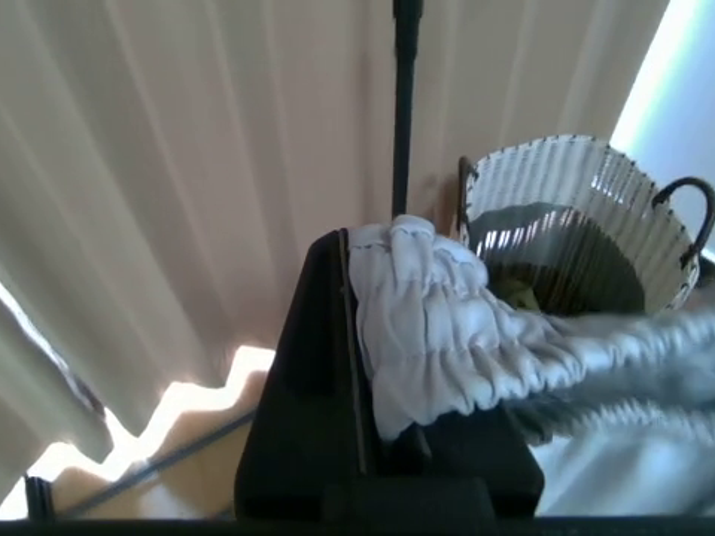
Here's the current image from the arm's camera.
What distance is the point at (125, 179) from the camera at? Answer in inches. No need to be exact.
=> 27 in.
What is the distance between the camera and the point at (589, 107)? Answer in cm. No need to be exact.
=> 122 cm.
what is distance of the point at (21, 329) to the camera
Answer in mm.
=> 722 mm.
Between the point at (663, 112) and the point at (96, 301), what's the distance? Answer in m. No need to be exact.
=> 1.33 m.
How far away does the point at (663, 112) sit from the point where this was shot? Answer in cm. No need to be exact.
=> 123 cm.
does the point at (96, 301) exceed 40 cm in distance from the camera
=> Yep.
